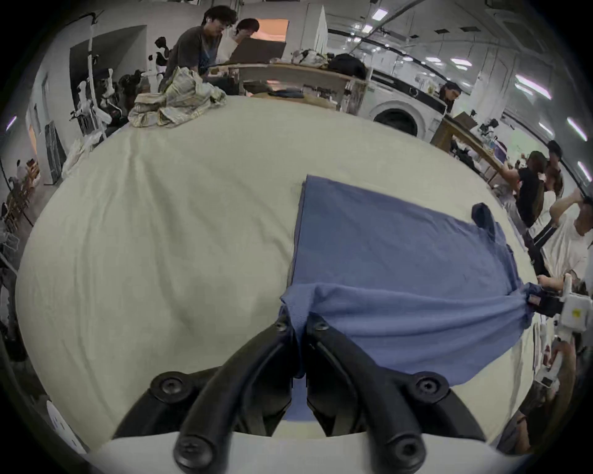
Is the spot at (x=356, y=298) more than 300 mm from where the picture was taken? No
Is distance camera to the spot at (x=187, y=327) smaller than 60 mm? No
Give me the depth of the spot at (x=236, y=109). In mm, please. Around 451 mm
From the camera, how far is the spot at (x=256, y=101)? In mm, please. Around 545 mm
Between the spot at (x=356, y=298) and the spot at (x=256, y=101), how far is it? In mm, please. Around 742 mm
